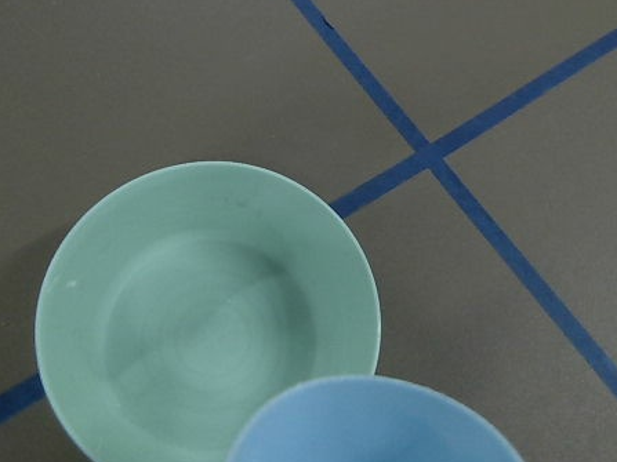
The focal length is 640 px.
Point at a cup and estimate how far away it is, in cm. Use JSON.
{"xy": [211, 287], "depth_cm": 26.6}
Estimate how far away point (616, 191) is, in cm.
32.6
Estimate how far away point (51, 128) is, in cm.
29.0
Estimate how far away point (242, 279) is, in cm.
27.0
